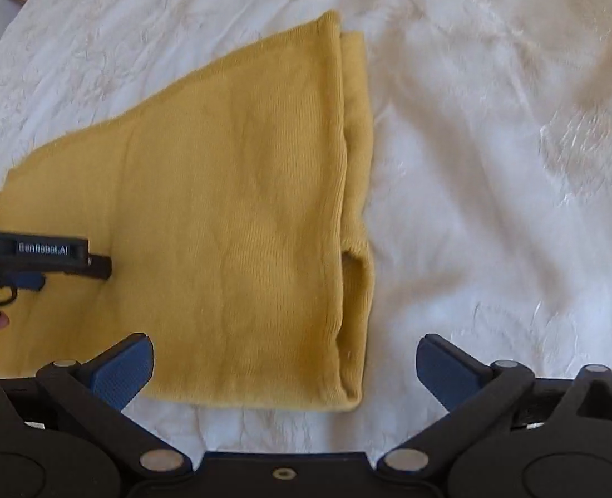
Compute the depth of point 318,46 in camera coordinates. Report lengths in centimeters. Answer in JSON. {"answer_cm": 24.9}
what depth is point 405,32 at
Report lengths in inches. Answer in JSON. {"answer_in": 9.1}
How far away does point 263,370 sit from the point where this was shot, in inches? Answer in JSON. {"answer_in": 7.5}
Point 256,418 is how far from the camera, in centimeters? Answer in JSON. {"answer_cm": 18.6}
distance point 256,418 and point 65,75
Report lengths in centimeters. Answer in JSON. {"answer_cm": 49.2}
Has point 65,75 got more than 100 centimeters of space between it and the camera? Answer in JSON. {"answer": false}
